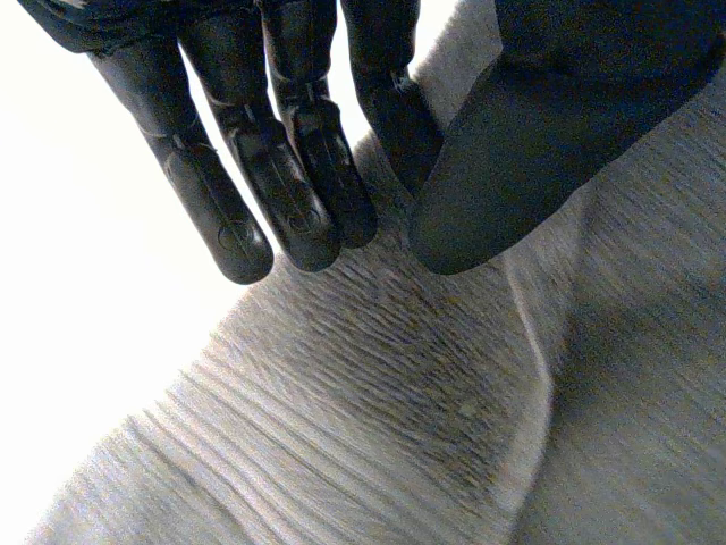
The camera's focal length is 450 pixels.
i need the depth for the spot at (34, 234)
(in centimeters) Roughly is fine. 47
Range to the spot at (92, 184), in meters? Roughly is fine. 0.51
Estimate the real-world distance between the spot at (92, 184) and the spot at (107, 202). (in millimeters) 25
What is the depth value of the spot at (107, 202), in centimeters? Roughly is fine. 51
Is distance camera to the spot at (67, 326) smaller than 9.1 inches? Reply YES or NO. NO
